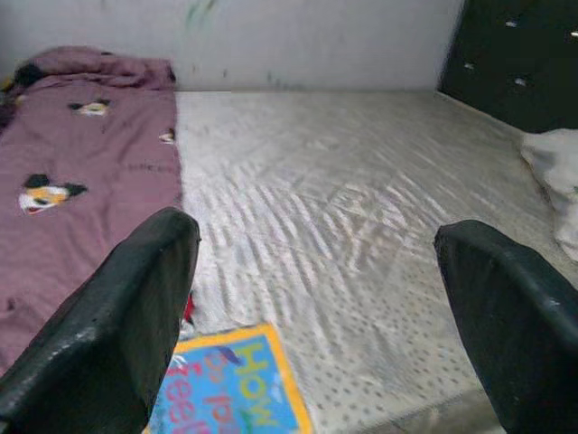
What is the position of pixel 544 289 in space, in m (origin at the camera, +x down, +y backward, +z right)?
(0.014, -0.065, 0.045)

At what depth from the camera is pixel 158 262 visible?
0.071 m

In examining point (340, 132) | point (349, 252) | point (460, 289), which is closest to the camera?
point (460, 289)

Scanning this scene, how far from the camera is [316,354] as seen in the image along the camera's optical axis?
506 mm

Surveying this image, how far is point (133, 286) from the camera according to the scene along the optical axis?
2.49 inches

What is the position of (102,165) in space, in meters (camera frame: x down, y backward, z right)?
(-0.107, -0.830, -0.424)

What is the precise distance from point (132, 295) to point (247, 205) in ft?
2.401

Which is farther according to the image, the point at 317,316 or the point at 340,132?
the point at 340,132

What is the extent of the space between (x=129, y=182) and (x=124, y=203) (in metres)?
0.085

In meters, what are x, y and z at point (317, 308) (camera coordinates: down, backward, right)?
(0.149, -0.573, 0.043)

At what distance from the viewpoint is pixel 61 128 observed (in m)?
0.953

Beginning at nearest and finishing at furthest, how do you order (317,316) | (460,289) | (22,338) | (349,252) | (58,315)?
(58,315) → (460,289) → (22,338) → (317,316) → (349,252)

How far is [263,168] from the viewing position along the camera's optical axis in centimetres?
93.5

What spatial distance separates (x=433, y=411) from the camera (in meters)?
0.457

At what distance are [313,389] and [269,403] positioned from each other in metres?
0.061

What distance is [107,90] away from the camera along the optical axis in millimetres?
1184

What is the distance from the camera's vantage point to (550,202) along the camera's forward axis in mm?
939

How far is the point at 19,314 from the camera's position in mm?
395

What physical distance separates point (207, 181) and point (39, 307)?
48.5 cm

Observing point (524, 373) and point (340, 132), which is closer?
point (524, 373)

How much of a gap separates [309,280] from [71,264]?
37.9cm

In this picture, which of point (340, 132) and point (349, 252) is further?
point (340, 132)

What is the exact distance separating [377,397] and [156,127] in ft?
2.831
